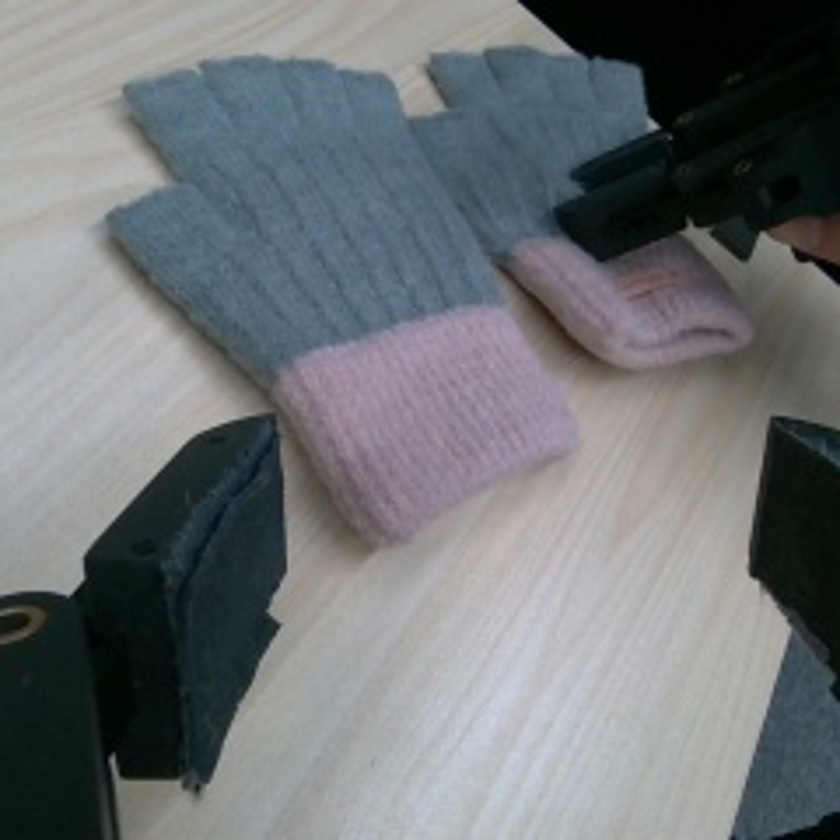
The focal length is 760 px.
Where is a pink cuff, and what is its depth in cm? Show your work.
Position in the image: (425, 411)
Opposite edges: (383, 332), (470, 492)
Span in pixels = sqrt((470 - 383)^2 + (492 - 332)^2) = 182 px
Real span ≈ 5.0 cm
Depth = focal length * real span / span in pixels = 760 * 5.0 / 182 = 20.9 cm
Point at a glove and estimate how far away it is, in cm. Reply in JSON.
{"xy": [309, 250], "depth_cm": 21.5}
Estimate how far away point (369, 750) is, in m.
0.173
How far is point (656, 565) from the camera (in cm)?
23.2
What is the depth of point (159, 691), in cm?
7.1
